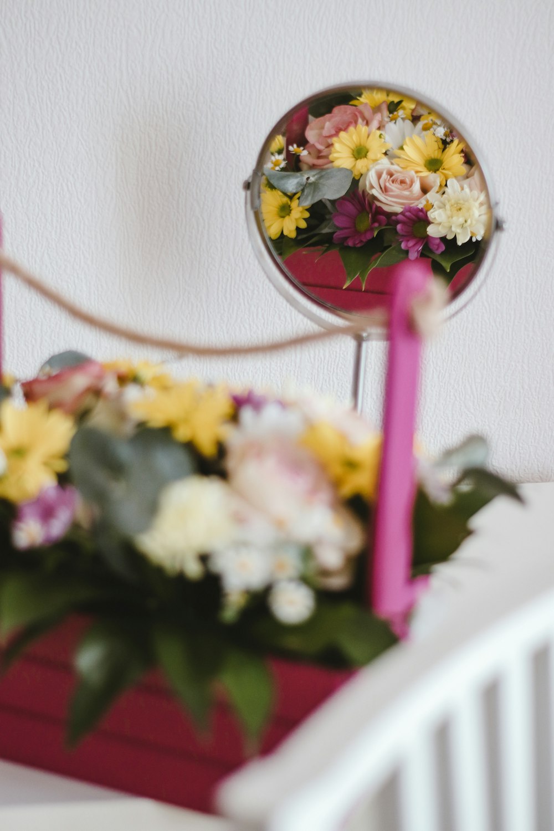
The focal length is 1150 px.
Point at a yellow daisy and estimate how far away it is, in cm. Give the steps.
Pixel: (189, 413)
Endpoints: (131, 403), (227, 420)
Size in pixels = √((227 - 131)² + (420 - 403)²) = 97 px
Real size ≈ 5.4 cm
Distance from the camera = focal length × real size / size in pixels = 1150 × 5.4 / 97 = 64.0 cm
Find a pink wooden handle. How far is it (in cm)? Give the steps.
Pixel: (398, 458)
Endpoints: (394, 628), (408, 259)
Size in pixels = √((408 - 394)² + (628 - 259)²) = 369 px
Real size ≈ 18.8 cm
Distance from the camera = focal length × real size / size in pixels = 1150 × 18.8 / 369 = 58.6 cm
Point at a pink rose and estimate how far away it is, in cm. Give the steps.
Pixel: (278, 480)
Endpoints: (229, 455), (331, 504)
Size in pixels = √((331 - 229)² + (504 - 455)²) = 113 px
Real size ≈ 5.8 cm
Distance from the camera = focal length × real size / size in pixels = 1150 × 5.8 / 113 = 59.0 cm
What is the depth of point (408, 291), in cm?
58.9
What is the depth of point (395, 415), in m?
0.580
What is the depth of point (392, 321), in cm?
58.7
